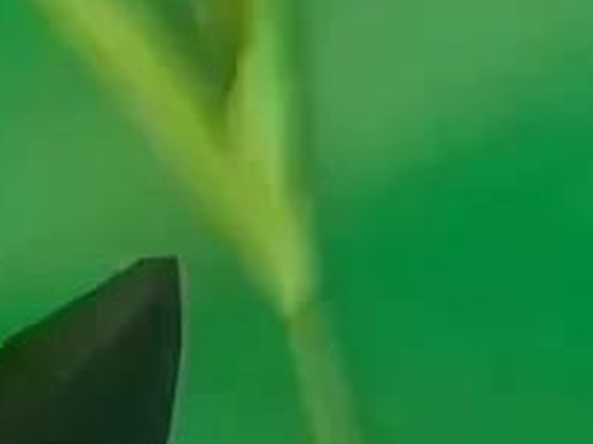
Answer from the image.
(1) what is distance of the spot at pixel x=21, y=132 to the camera
Measure in cm. Number only.
Solution: 23.9
(2) What's the z-distance of the spot at pixel x=276, y=162 from the camera, in cm? Number only.
Solution: 21.4
(3) the camera and the spot at pixel x=311, y=24 less than 9.6cm apart?
Solution: nope
(4) Quick one: depth of the spot at pixel x=433, y=226, in cm? Number only.
Solution: 21.8
